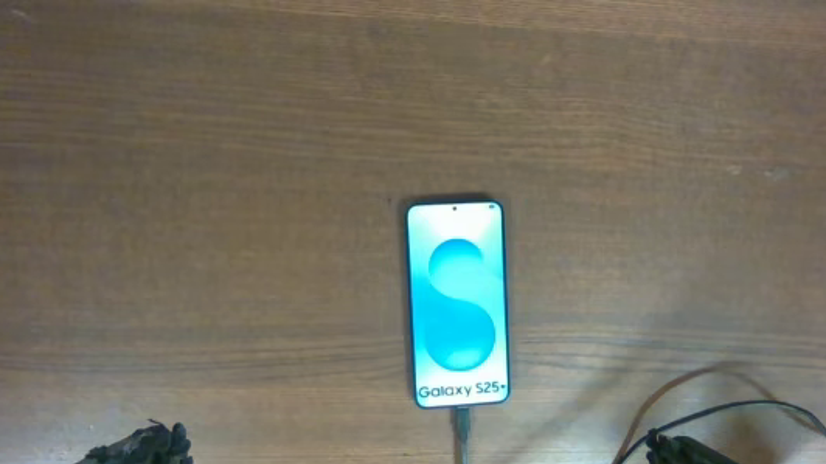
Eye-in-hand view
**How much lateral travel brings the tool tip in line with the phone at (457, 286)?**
Right 21 millimetres

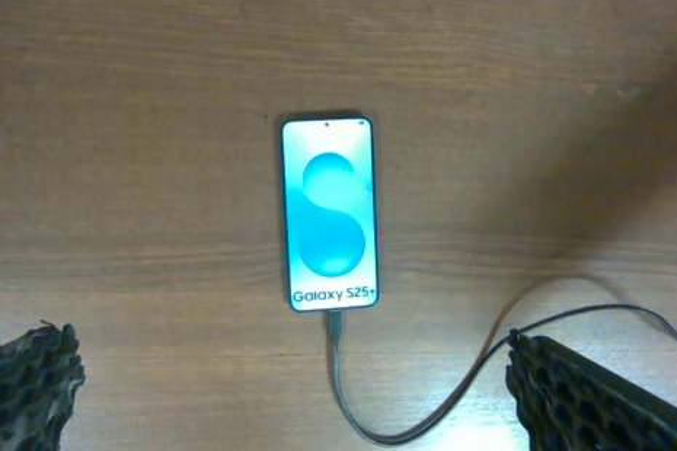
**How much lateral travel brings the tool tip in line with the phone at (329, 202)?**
Right 21 millimetres

